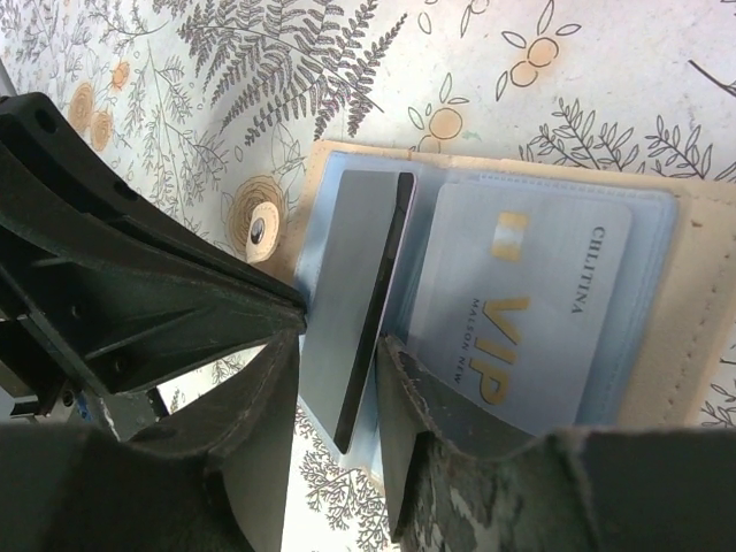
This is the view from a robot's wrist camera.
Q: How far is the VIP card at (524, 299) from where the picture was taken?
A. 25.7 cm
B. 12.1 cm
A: B
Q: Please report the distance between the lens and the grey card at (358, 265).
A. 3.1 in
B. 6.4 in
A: B
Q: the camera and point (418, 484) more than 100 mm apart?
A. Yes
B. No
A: B
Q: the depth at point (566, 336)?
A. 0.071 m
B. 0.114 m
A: B
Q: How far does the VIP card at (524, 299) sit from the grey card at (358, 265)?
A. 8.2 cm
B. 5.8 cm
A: B
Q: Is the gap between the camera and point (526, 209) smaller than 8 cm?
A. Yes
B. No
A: B
